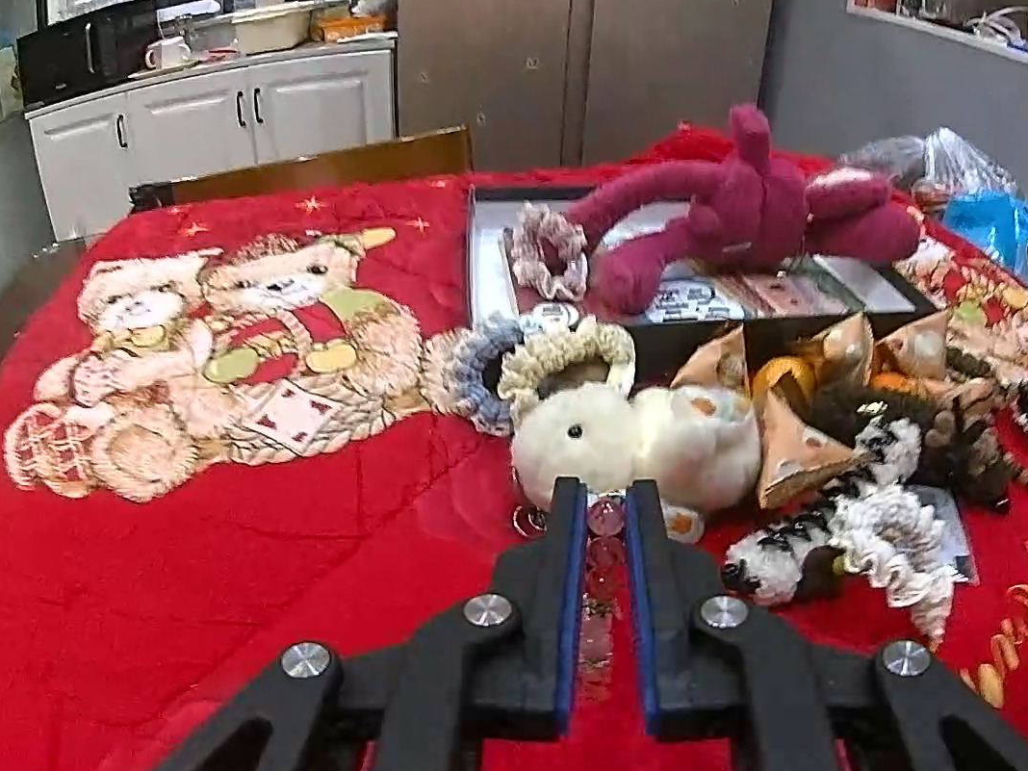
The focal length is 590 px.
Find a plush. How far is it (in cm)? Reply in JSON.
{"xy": [691, 439], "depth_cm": 22.1}
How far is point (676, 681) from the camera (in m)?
0.07
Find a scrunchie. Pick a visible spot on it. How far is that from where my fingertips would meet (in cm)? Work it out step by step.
Where the fingertips would meet: pixel (601, 489), depth ≈ 13.1 cm
Scrunchie: pixel (542, 356), depth ≈ 27.9 cm
Forward = object depth − fingertip depth = 27.9 − 13.1 = 14.8 cm
Right of the fingertips ≈ -2.8 cm
Down from the fingertips ≈ -2.5 cm
Distance = √(forward² + right² + down²) = √(14.8² + (-2.8)² + (-2.5)²) = 15.3 cm
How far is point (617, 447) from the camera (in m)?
0.23
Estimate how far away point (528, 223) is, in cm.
40.6
